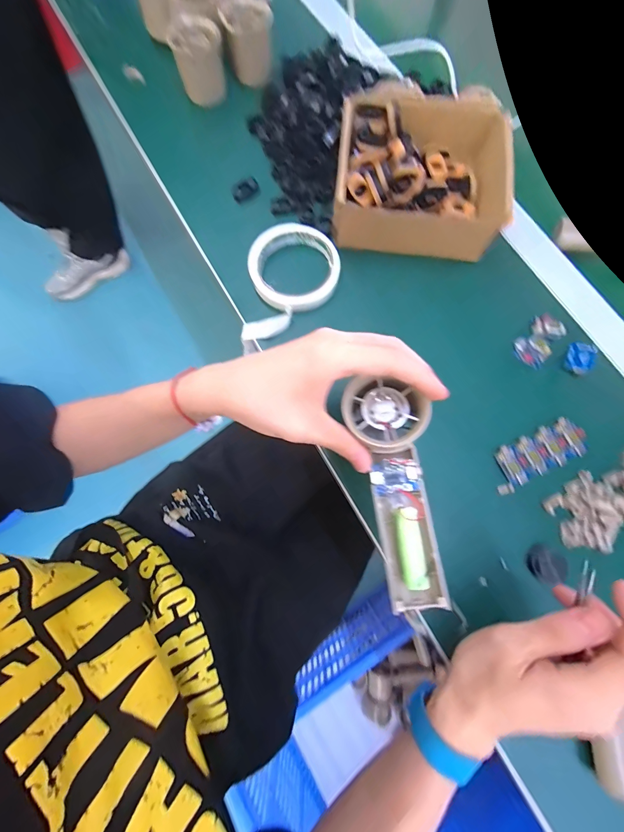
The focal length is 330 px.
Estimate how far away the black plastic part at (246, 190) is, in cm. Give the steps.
Endpoints: (232, 196), (258, 183)
Real size ≈ 3.3 cm
Apparent size = √((258 − 232)² + (196 − 183)²) = 29 px
Distance from the camera = focal length × real size ÷ apparent size = 330 × 3.3 ÷ 29 = 37.6 cm
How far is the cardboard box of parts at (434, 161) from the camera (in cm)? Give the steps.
Endpoints: (336, 171), (514, 171)
Real size ≈ 18.7 cm
Apparent size = 514 − 336 = 178 px
Distance from the camera = focal length × real size ÷ apparent size = 330 × 18.7 ÷ 178 = 34.7 cm
